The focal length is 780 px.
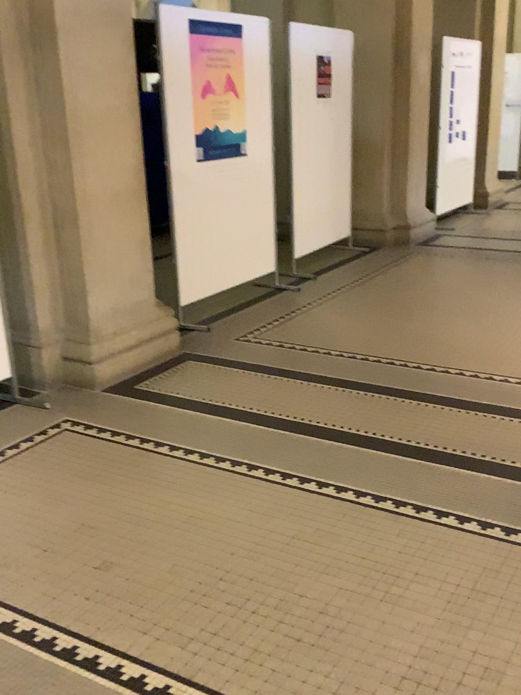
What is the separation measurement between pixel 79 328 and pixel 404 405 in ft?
5.69

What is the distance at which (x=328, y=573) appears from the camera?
8.03ft

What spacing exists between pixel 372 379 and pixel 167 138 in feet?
6.68

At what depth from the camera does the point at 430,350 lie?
4.45 meters

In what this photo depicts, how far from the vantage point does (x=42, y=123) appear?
3.79 metres

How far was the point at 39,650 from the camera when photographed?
2167 mm

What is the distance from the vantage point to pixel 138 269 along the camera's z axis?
4349 millimetres

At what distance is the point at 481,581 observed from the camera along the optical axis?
7.74ft

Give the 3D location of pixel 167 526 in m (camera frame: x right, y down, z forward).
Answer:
(-0.33, 0.63, 2.77)

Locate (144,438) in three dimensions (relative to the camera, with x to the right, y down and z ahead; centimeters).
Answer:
(-51, 40, 349)

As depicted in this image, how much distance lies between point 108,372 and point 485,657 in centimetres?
265

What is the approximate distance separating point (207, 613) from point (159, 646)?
0.18 meters

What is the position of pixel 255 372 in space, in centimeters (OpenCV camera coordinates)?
(-3, 14, 428)

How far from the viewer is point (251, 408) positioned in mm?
3786

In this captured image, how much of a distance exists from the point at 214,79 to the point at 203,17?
38cm

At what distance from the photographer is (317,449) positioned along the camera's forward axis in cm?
332

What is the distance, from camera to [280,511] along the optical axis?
2.84 meters

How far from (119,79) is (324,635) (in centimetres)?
302
